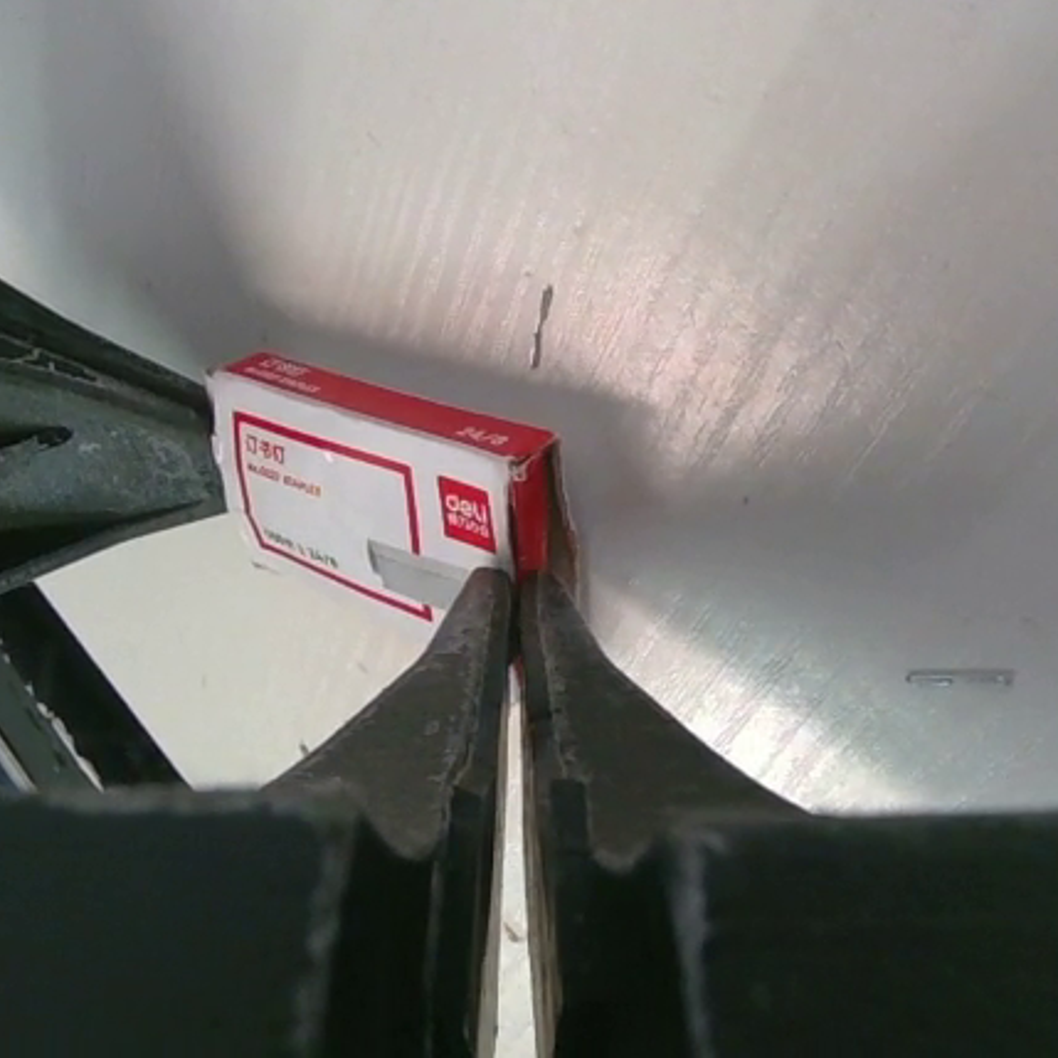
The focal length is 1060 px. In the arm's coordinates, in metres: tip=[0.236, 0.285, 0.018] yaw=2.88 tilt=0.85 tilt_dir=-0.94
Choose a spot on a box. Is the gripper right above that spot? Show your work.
Box: at (390, 489)
Where the gripper would land: (567, 558)
Gap right in the picture: about -0.020 m
Gap up in the picture: about 0.010 m
Picture right, in the arm's axes = (cos(yaw), sin(yaw)) = (cos(2.88), sin(2.88)) = (-0.966, 0.259)
Picture up, in the arm's axes = (-sin(yaw), cos(yaw)) = (-0.259, -0.966)
Move = gap right * picture right + gap up * picture up = -0.020 * (-0.966, 0.259) + 0.010 * (-0.259, -0.966) = (0.017, -0.015) m
Target = tip + move = (0.236, 0.285) + (0.017, -0.015) = (0.253, 0.270) m
Length of the move = sqrt(0.017^2 + (-0.015)^2) = 0.023 m
Lined up (within 0.02 m)? 0.023 >= 0.02, so no
